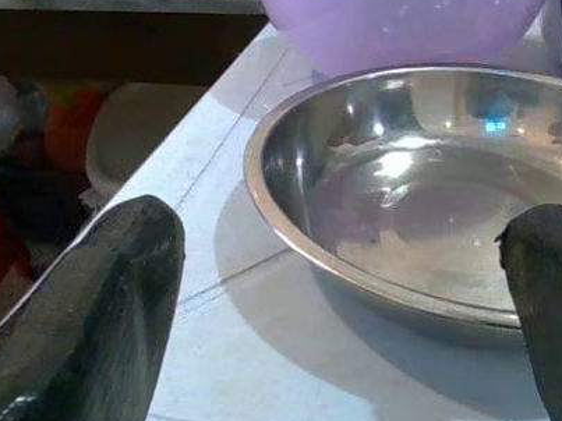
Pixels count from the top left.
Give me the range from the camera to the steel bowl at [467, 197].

20.6 centimeters from the camera.

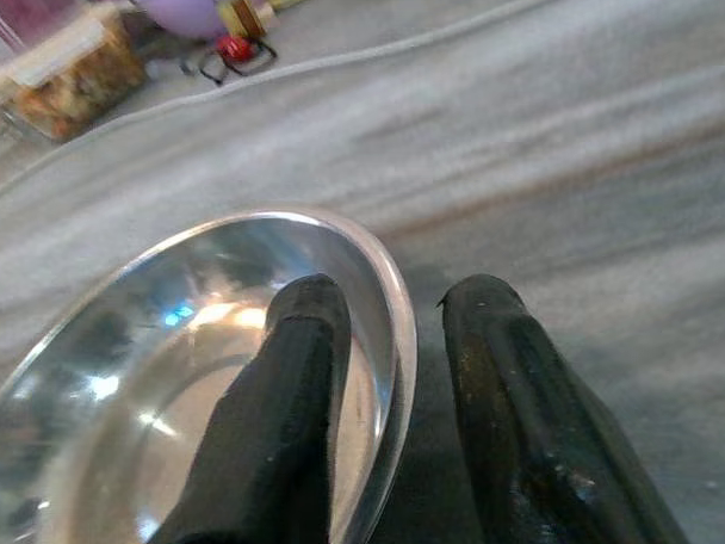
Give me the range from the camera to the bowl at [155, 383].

17.5 centimeters from the camera.

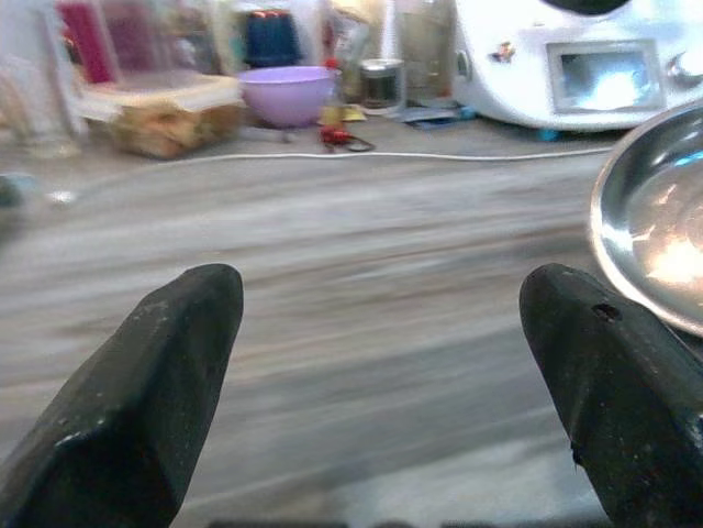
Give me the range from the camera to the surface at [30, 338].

22.4 centimeters from the camera.

